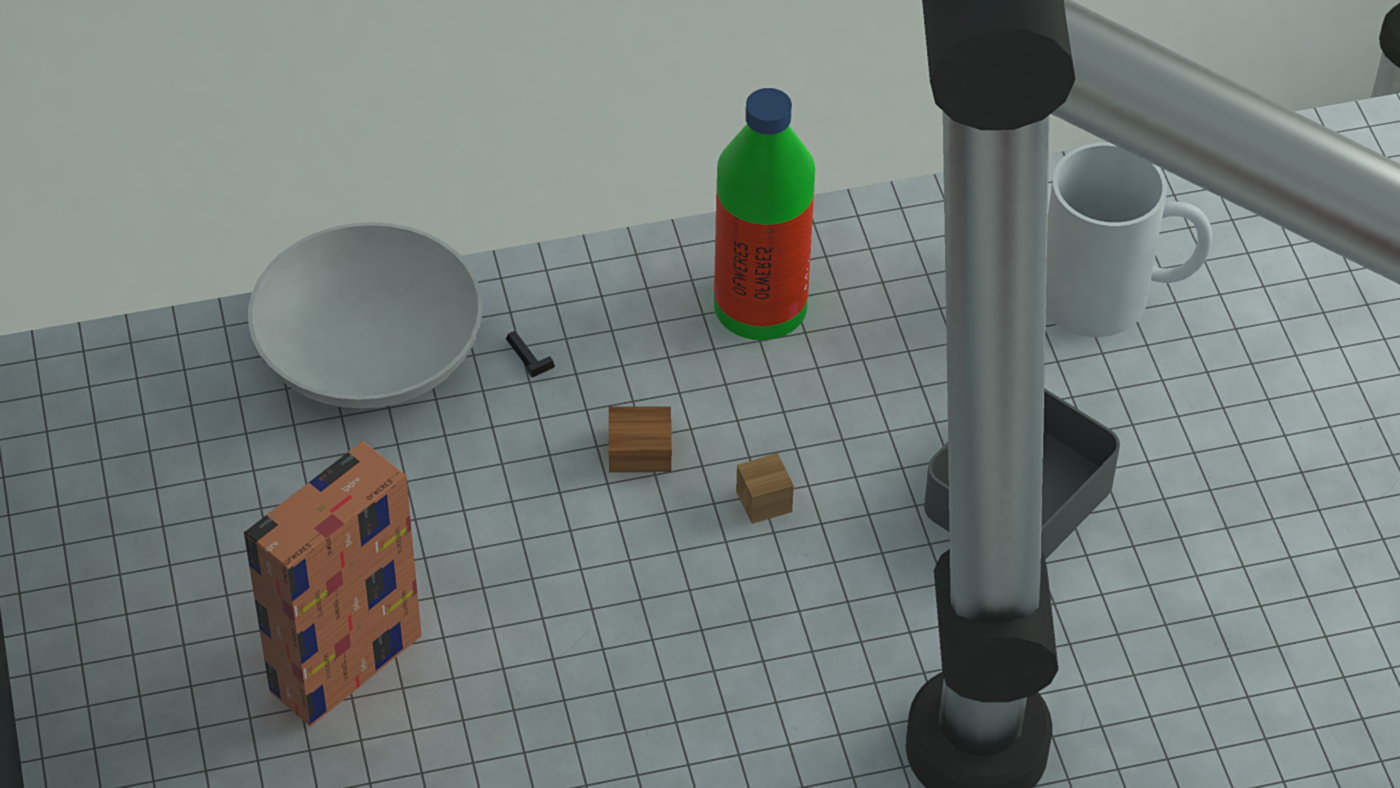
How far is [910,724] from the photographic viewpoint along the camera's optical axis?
199.0 cm

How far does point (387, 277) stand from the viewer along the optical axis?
2.25 meters

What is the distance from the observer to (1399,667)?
206.0 centimetres

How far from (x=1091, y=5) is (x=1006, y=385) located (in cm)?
211.2

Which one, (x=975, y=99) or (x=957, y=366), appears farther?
(x=957, y=366)

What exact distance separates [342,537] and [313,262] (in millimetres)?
367

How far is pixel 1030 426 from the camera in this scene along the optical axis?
1733 millimetres

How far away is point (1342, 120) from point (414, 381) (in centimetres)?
71.7

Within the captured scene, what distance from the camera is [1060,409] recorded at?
214.7 cm

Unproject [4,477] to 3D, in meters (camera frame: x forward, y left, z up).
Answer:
(2.144, 0.463, -0.056)

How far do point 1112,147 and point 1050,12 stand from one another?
0.71 metres

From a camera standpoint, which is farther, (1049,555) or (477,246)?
(477,246)

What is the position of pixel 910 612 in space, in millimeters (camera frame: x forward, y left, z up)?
(2083, -136, -141)

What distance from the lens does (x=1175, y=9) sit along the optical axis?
12.260 ft

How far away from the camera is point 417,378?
2.19m

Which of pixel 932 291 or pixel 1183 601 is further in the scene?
pixel 932 291

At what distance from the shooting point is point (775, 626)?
6.806ft
